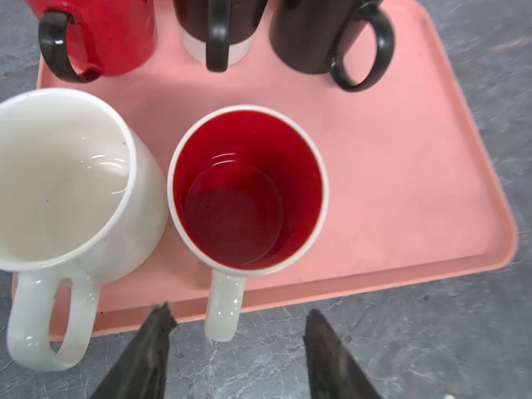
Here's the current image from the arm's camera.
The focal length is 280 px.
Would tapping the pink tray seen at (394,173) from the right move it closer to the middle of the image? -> yes
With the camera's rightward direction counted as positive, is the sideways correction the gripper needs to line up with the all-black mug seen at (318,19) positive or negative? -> positive
